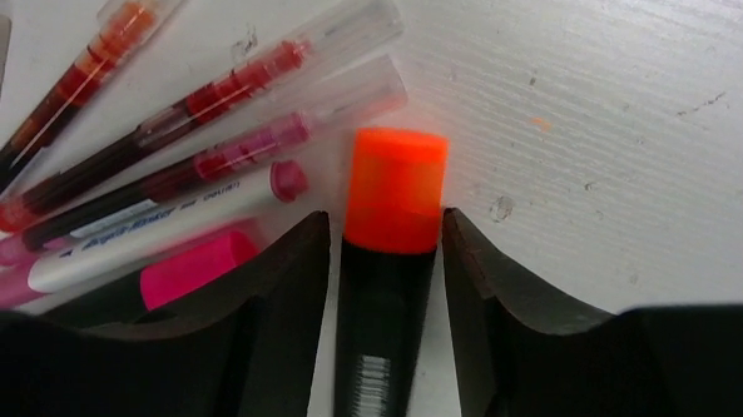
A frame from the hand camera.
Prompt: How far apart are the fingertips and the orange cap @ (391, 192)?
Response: 18 millimeters

